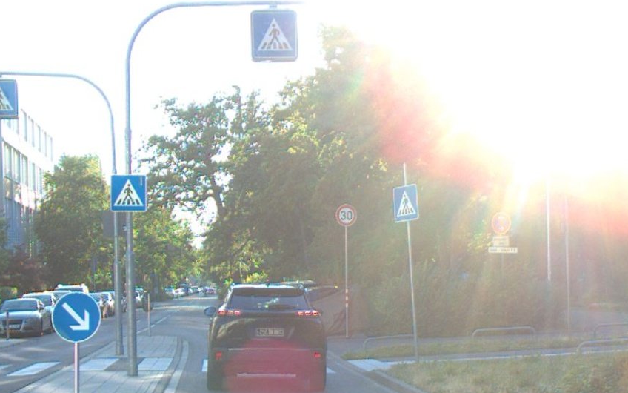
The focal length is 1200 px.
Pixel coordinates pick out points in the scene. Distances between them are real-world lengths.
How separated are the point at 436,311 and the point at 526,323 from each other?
5.65 metres

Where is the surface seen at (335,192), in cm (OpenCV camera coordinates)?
(76, -14, 4300)

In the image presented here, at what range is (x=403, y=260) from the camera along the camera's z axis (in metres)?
43.4

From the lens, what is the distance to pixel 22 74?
1082 inches

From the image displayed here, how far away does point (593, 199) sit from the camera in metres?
59.5

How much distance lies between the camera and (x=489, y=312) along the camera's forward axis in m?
34.2

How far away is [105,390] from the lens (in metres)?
16.6

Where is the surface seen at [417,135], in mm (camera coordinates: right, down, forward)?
(3016, -1691, 34910)

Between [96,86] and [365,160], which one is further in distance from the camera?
[365,160]

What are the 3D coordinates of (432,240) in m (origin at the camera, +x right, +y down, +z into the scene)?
(4.30, 1.52, 42.91)

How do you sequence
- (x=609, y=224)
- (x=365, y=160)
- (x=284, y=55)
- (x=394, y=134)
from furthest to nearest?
(x=609, y=224) > (x=365, y=160) > (x=394, y=134) > (x=284, y=55)

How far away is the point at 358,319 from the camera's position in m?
34.9

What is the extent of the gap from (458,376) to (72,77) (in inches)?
534

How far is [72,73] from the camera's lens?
27594mm

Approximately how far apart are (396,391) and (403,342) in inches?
413

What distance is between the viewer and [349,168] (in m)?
41.8

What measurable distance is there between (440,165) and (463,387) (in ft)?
82.9

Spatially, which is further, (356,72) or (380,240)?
(380,240)

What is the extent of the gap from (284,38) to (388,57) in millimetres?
17995

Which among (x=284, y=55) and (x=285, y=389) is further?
(x=284, y=55)

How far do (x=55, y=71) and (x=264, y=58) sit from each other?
840 centimetres

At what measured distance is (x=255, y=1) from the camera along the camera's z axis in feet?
68.7

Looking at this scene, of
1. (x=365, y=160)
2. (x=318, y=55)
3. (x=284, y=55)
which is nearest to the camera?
(x=284, y=55)
